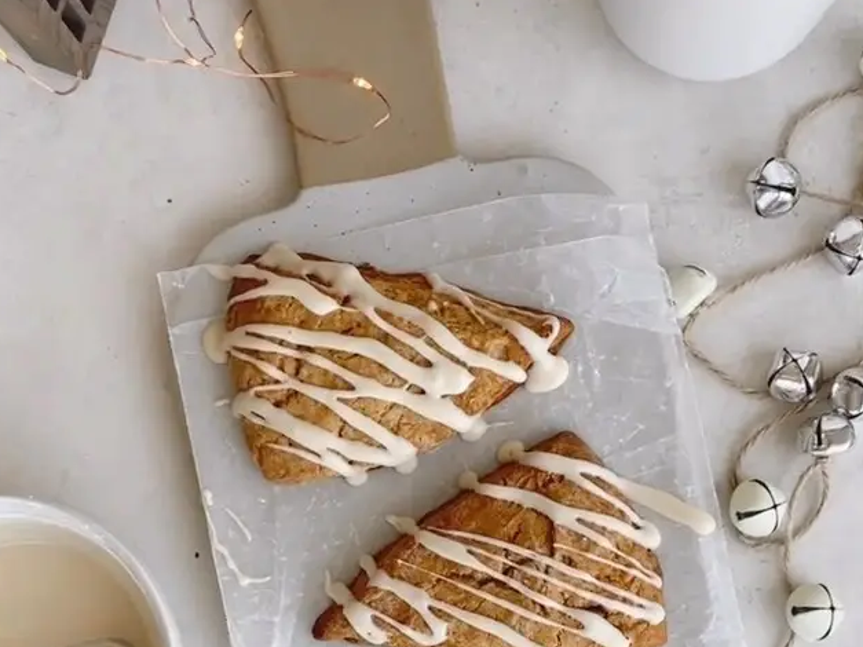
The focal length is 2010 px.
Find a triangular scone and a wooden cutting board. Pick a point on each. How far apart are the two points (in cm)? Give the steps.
Triangular scone: at (519, 570), depth ≈ 63.5 cm
Wooden cutting board: at (379, 39), depth ≈ 65.4 cm
Difference in the image plane ≈ 17.8 cm
Depth difference = 65.4 − 63.5 = 1.9 cm
Straight-line distance = √(difference in the image plane² + depth difference²) = √(17.8² + 1.9²) = 17.9 cm
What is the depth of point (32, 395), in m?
0.661
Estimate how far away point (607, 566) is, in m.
0.634
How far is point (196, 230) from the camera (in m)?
0.661
